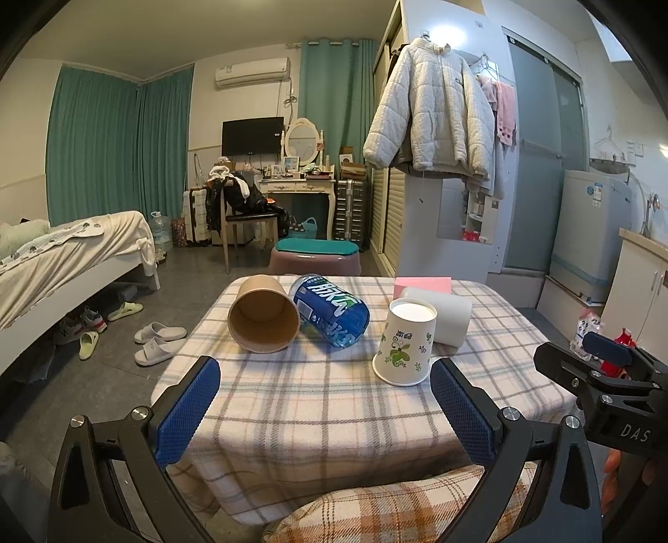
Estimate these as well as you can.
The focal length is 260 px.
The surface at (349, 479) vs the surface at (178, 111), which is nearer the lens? The surface at (349, 479)
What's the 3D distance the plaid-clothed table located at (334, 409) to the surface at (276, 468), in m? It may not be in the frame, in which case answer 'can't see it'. 0.085 m
